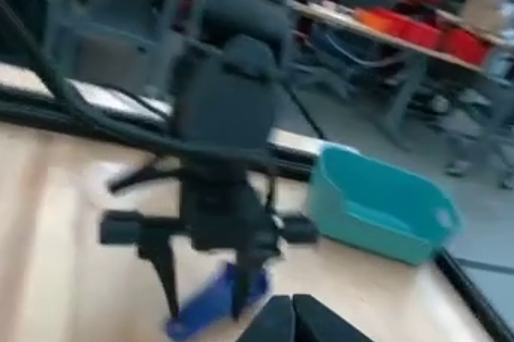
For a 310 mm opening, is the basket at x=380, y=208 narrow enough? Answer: Yes
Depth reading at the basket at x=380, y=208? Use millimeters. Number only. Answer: 738
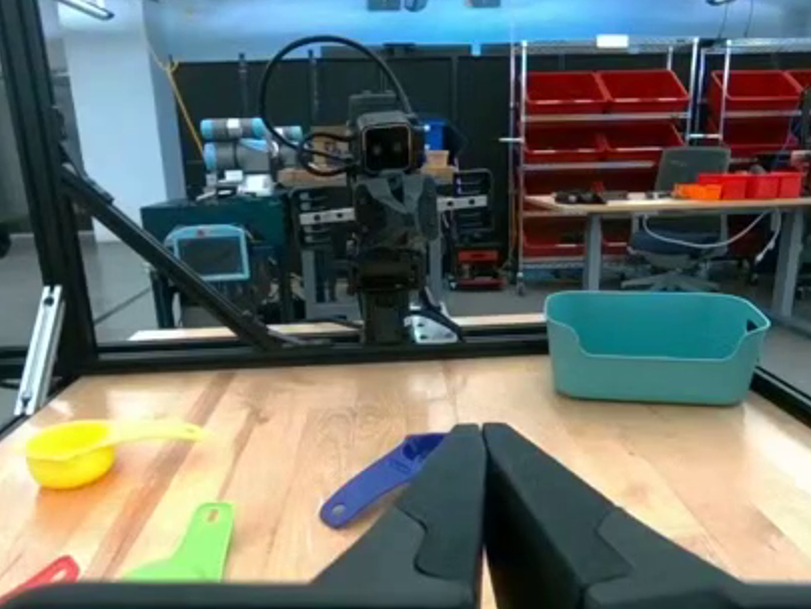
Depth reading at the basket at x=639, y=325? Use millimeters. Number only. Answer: 698
